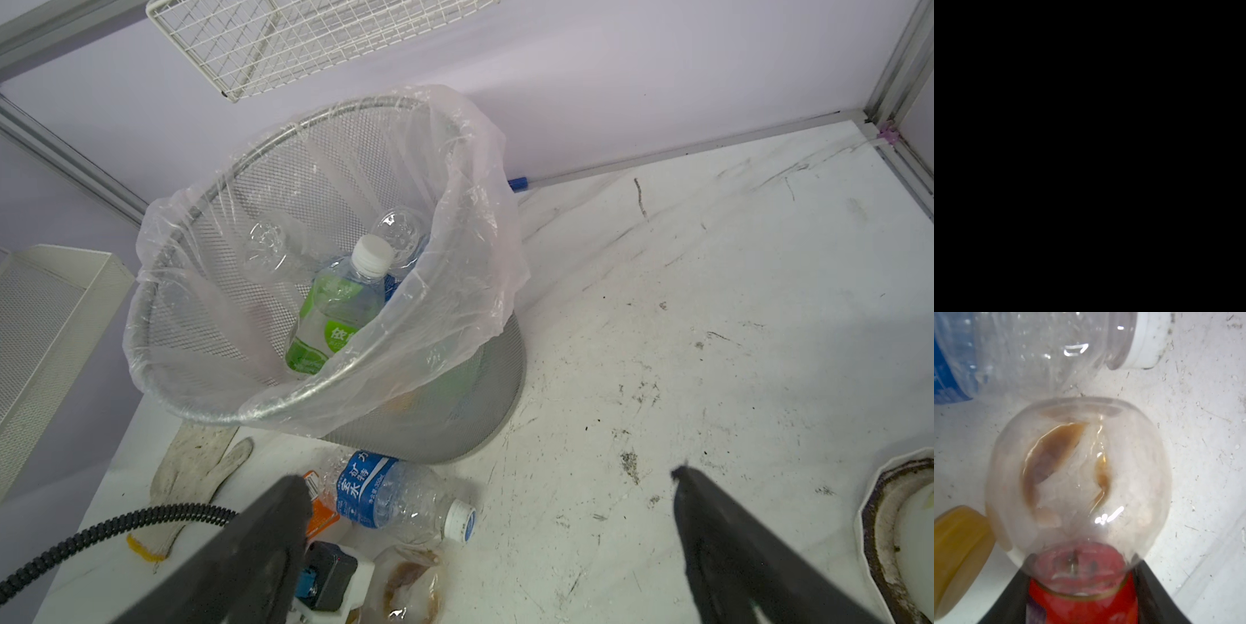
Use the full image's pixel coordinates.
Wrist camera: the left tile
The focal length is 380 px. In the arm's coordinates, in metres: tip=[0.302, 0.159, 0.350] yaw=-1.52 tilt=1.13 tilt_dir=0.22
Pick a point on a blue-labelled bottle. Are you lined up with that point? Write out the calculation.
Blue-labelled bottle: pixel (395, 497)
Going straight down, the gripper lands at: (606, 550)
Offset right in the image ≈ -0.187 m
Offset up in the image ≈ 0.041 m
Image right, in the arm's axes = (cos(yaw), sin(yaw)) = (cos(-1.52), sin(-1.52)) = (0.051, -0.999)
Image up, in the arm's axes = (-sin(yaw), cos(yaw)) = (0.999, 0.051)
Move = offset right × image right + offset up × image up = -0.187 × (0.051, -0.999) + 0.041 × (0.999, 0.051) = (0.031, 0.189) m
New position = tip + move = (0.302, 0.159) + (0.031, 0.189) = (0.333, 0.348) m
Distance to move = √(0.031² + 0.189²) = 0.192 m
Lined up (within 0.02 m)? 0.192 ≥ 0.02, so no
